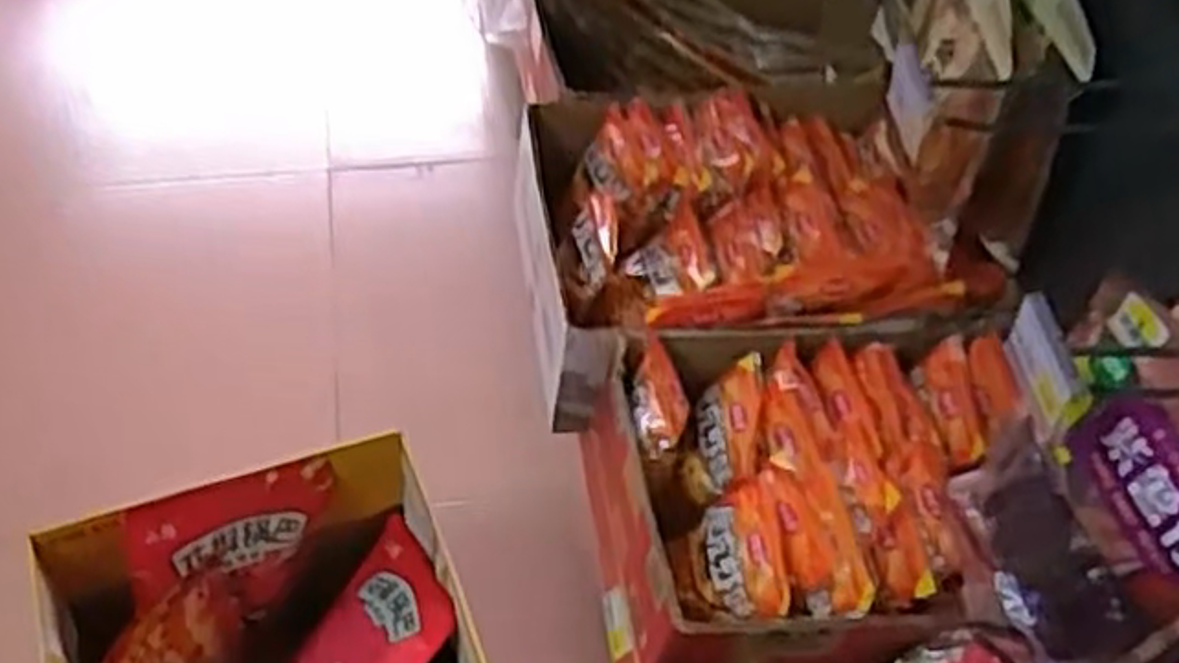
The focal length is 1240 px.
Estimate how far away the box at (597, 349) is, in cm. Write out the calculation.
Opposite edges: (531, 318), (926, 318)
Real span ≈ 36.0 cm
Apparent span = 926 − 531 = 395 px
Distance = focal length × real span ÷ apparent span = 1240 × 36.0 ÷ 395 = 113.0 cm
